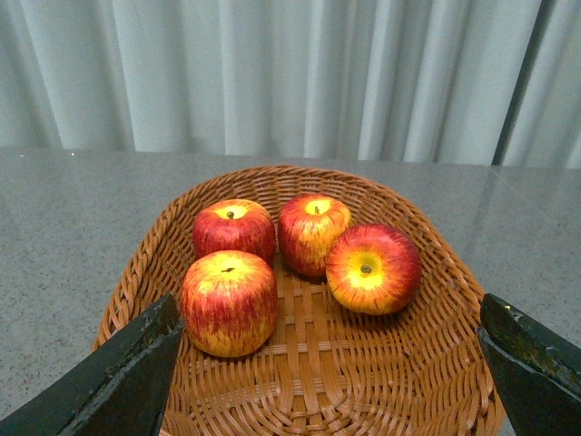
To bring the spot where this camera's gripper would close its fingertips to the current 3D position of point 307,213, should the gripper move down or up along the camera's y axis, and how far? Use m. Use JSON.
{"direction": "up", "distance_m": 0.031}

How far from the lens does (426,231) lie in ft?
1.027

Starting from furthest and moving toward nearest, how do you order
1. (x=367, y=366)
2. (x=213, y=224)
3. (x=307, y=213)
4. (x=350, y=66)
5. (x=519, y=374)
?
(x=350, y=66), (x=307, y=213), (x=213, y=224), (x=367, y=366), (x=519, y=374)

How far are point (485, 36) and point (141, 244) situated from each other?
60.0 cm

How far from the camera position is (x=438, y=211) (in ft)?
1.613

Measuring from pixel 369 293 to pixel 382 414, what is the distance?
7.7cm

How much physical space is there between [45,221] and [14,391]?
25.3 cm

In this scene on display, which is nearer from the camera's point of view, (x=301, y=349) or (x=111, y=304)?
(x=111, y=304)

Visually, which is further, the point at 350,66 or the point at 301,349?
the point at 350,66

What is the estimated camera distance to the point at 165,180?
552 millimetres

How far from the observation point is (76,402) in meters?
0.061

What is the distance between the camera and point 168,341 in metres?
0.089

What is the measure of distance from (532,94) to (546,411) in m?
0.677

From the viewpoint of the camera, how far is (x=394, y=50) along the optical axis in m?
0.578

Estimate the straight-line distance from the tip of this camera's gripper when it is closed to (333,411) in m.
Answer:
0.158

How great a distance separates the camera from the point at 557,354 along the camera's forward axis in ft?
0.244

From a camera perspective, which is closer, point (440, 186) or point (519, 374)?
point (519, 374)

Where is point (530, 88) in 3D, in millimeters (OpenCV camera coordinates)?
(395, -222, 590)

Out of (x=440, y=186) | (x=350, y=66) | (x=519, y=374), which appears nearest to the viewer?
(x=519, y=374)

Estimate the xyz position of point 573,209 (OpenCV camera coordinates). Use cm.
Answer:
(39.9, -2.0, 50.6)

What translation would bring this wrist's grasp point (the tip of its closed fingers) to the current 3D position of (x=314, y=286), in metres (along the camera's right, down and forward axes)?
(0.013, 0.036, 0.229)

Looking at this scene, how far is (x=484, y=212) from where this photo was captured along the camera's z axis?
49.3 cm

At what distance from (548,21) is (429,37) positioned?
0.560 ft

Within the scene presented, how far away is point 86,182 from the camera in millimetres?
541

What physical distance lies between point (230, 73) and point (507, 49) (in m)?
0.438

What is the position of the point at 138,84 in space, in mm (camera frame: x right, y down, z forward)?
(-253, -232, 598)

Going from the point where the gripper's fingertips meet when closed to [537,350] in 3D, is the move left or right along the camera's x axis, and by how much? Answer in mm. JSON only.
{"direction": "right", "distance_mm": 44}
